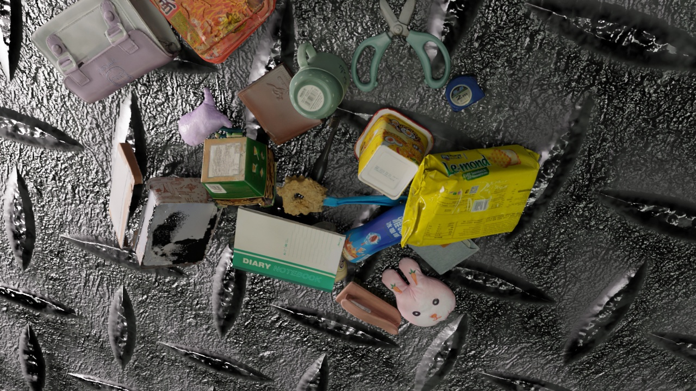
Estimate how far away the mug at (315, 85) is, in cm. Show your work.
Opposite edges: (308, 41), (308, 118)
Physical span ~ 12.2 cm
Apparent span = 118 - 41 = 77 px
Focal length ~ 500 px
Distance = focal length * physical span / apparent span = 500 * 12.2 / 77 = 79.2 cm
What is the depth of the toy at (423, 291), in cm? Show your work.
Opposite edges: (385, 269), (445, 318)
Physical span ~ 15.9 cm
Apparent span = sqrt((445 - 385)**2 + (318 - 269)**2) = 77 px
Distance = focal length * physical span / apparent span = 500 * 15.9 / 77 = 103.2 cm
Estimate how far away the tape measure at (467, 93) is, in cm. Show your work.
Opposite edges: (446, 100), (477, 82)
Physical span ~ 5.8 cm
Apparent span = sqrt((477 - 446)**2 + (100 - 82)**2) = 36 px
Distance = focal length * physical span / apparent span = 500 * 5.8 / 36 = 80.6 cm
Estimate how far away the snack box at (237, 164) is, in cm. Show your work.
Opposite edges: (201, 169), (275, 169)
Physical span ~ 12.9 cm
Apparent span = 275 - 201 = 74 px
Distance = focal length * physical span / apparent span = 500 * 12.9 / 74 = 87.2 cm
